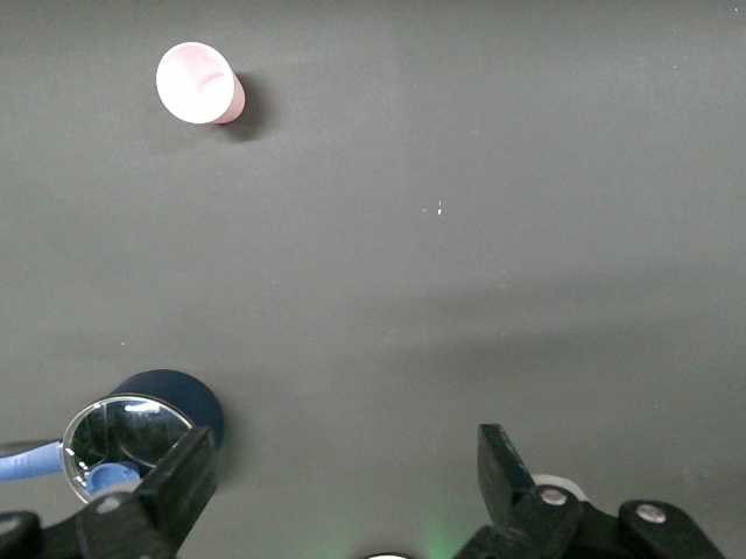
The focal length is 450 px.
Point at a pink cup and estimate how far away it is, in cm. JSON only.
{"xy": [201, 90], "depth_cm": 50.0}
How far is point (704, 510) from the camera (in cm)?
66.0
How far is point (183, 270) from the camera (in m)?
0.57
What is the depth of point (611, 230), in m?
0.57
